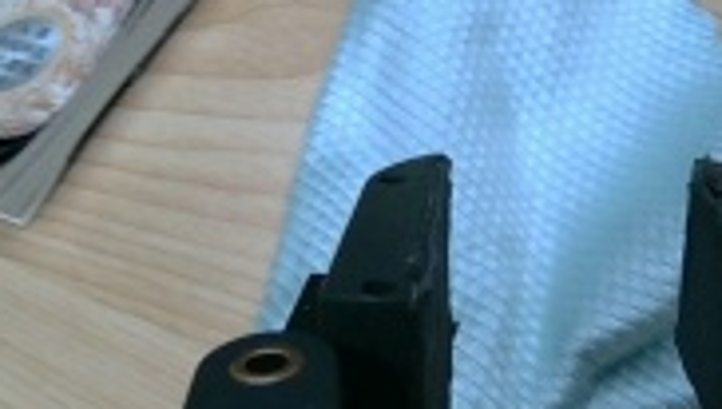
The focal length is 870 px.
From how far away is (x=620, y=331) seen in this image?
0.456ft

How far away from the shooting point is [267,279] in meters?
0.179

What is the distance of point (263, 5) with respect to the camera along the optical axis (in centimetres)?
22.2

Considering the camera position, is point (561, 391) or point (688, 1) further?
point (688, 1)

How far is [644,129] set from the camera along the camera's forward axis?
16.3cm

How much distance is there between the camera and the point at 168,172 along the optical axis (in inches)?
7.88

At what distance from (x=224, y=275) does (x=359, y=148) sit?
0.125ft

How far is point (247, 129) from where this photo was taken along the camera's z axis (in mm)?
202

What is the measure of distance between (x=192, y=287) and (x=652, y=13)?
0.111 m

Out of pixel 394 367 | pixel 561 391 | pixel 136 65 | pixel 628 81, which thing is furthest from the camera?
pixel 136 65

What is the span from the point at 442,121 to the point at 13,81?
106 mm

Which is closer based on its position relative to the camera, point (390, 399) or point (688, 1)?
point (390, 399)

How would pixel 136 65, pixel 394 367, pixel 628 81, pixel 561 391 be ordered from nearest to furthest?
1. pixel 394 367
2. pixel 561 391
3. pixel 628 81
4. pixel 136 65

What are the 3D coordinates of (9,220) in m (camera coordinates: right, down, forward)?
(-0.075, 0.003, 0.202)

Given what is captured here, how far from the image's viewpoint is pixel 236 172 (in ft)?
0.641

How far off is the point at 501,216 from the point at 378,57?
0.043m

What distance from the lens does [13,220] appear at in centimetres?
20.1

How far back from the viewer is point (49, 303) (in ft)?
0.621

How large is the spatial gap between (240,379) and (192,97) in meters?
0.147

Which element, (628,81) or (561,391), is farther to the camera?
(628,81)

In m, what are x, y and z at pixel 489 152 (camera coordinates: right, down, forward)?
(0.026, -0.010, 0.168)

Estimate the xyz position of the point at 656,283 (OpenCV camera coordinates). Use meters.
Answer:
(0.050, 0.013, 0.139)

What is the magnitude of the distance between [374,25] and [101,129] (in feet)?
0.239
